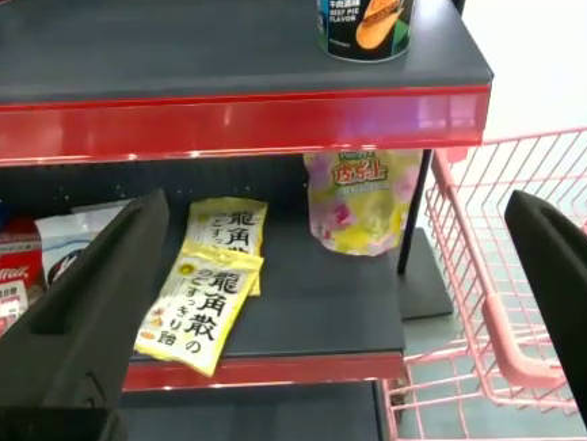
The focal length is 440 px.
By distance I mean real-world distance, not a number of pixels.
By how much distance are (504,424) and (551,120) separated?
4.131 feet

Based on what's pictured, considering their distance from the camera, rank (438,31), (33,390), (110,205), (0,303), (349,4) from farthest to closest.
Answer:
(110,205)
(0,303)
(438,31)
(349,4)
(33,390)

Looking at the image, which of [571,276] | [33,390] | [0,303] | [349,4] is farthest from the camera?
[0,303]

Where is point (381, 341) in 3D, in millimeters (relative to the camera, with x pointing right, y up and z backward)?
(122, -168, -615)

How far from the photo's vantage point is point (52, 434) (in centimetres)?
6.1

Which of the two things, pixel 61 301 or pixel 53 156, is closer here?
pixel 61 301

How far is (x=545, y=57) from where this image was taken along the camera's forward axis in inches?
78.80

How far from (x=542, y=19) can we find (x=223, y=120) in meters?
2.50

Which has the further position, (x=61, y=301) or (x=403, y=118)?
(x=403, y=118)

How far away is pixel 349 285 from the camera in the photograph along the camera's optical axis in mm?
683

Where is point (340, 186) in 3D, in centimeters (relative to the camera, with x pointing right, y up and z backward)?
(6.7, 4.7, -63.1)

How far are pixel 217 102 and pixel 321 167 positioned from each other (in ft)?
1.17

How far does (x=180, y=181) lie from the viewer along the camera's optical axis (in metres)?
0.74

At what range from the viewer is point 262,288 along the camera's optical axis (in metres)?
0.68

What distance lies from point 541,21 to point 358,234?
2.17 metres

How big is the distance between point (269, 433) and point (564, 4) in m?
2.53

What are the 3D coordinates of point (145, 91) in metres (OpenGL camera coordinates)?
(-0.094, 0.082, -0.285)

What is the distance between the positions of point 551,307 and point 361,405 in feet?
3.01

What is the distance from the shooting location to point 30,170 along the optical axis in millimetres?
733

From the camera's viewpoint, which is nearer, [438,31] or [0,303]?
[438,31]

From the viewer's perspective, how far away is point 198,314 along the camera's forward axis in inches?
24.66

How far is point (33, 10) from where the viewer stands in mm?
385

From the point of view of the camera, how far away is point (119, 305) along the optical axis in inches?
3.52
